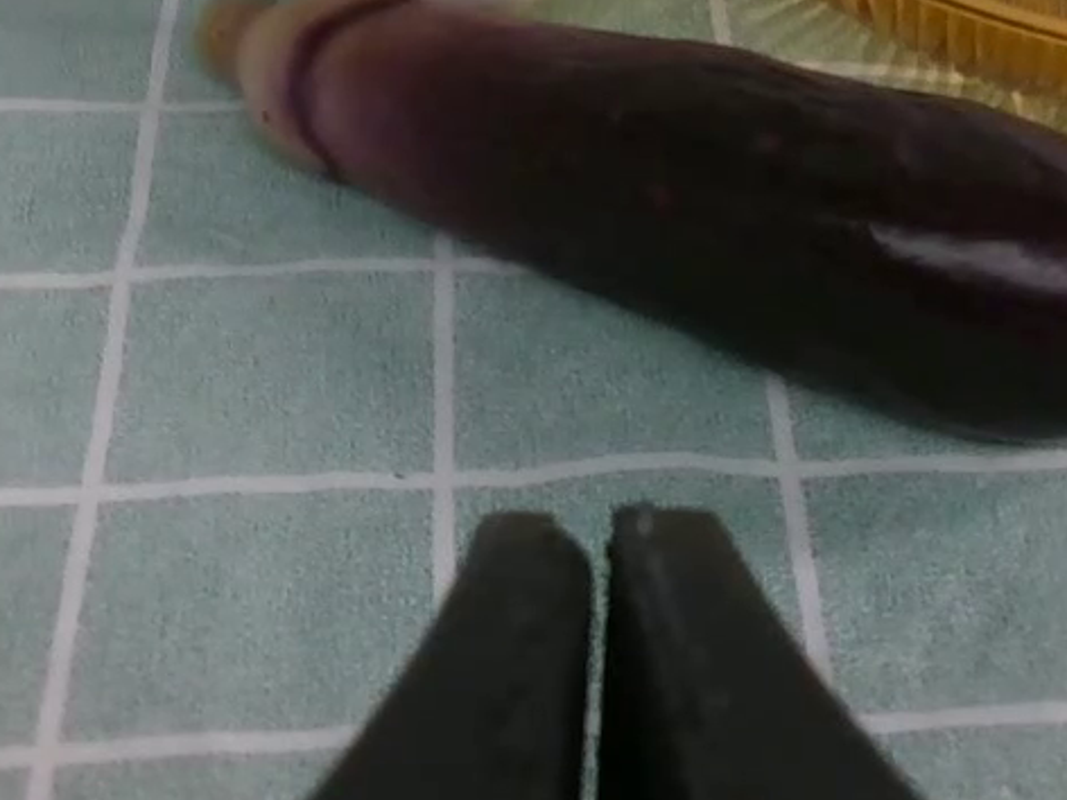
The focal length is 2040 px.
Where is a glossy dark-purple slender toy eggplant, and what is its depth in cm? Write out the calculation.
Position in the image: (903, 247)
Opposite edges: (664, 321), (755, 54)
Apparent span = sqrt((755 - 664)**2 + (321 - 54)**2) = 282 px
Actual span ~ 3.8 cm
Depth = focal length * actual span / apparent span = 2040 * 3.8 / 282 = 27.5 cm
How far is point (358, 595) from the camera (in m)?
0.26
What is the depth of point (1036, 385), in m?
0.25
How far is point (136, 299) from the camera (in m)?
0.29
